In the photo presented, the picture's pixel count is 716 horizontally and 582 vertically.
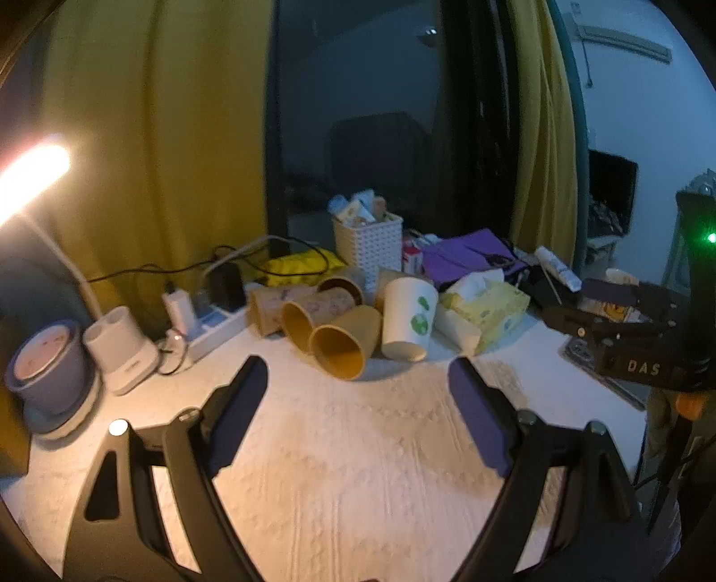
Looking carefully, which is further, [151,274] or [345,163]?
[345,163]

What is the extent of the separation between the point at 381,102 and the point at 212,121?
528 mm

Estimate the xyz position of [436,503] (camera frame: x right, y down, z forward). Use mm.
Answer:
(67, 176, 168)

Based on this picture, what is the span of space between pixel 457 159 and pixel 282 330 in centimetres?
93.2

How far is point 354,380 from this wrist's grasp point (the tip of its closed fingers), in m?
0.185

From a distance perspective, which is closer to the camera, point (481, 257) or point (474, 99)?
point (481, 257)

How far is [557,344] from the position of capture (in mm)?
311

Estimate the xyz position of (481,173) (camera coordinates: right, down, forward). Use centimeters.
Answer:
(46.1, -42.8, 87.4)

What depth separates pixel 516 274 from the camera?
1.445ft

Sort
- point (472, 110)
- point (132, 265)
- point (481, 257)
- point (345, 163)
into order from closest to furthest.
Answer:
point (132, 265) → point (481, 257) → point (345, 163) → point (472, 110)

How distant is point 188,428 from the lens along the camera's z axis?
0.210ft

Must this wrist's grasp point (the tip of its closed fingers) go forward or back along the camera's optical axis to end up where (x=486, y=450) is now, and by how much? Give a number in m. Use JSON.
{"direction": "back", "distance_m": 0.058}

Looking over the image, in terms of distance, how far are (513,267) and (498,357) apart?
22.0cm

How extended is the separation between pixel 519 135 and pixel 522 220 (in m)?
0.321

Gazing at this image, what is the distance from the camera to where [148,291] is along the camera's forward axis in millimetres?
315

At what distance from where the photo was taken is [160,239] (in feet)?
1.050

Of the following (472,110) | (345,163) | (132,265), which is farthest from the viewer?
(472,110)

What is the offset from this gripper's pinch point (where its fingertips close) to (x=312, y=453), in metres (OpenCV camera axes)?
(-0.040, 0.117, 0.090)

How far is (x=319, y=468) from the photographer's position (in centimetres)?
20.6

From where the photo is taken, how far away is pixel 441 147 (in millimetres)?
921

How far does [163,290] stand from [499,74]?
119.6 cm

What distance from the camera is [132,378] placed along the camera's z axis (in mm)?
265

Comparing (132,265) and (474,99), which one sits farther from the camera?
(474,99)

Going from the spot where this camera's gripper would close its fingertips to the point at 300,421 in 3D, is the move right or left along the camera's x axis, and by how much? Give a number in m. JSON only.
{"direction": "left", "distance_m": 0.056}

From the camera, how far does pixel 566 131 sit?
666mm

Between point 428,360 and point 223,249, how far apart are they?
1.071 feet

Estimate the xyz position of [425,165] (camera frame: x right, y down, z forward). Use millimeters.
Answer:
(243, -438, 879)
